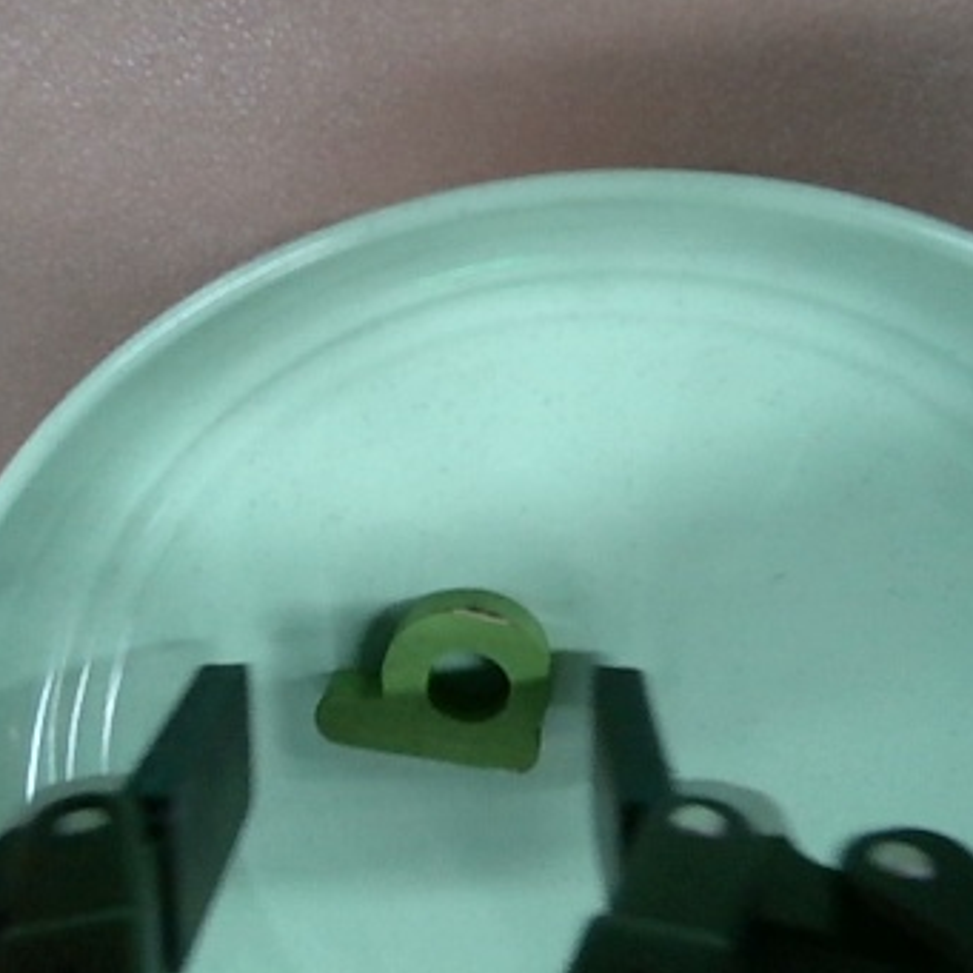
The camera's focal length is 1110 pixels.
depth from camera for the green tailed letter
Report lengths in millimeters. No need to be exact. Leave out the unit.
159
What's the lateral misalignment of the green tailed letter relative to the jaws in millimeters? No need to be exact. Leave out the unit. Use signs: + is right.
4
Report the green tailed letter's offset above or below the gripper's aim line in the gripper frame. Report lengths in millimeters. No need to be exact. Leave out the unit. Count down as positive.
-14
